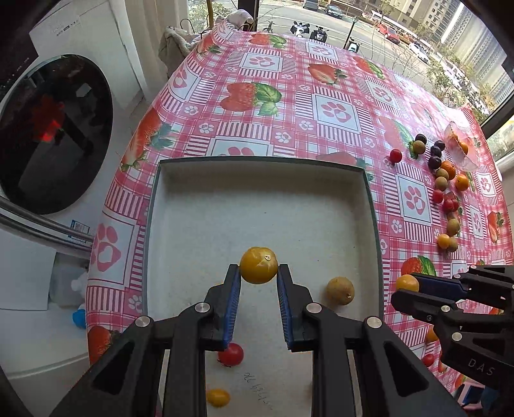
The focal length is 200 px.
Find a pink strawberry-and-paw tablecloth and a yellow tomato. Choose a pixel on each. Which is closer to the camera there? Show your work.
Pink strawberry-and-paw tablecloth: pixel (334, 109), depth ≈ 25.4 cm
Yellow tomato: pixel (258, 265), depth ≈ 11.2 cm
Depths: 11.2 < 25.4
Answer: yellow tomato
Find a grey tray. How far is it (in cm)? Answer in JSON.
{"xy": [369, 199], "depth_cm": 18.3}
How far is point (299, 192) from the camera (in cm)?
20.4
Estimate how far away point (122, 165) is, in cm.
15.6
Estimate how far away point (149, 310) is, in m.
0.145
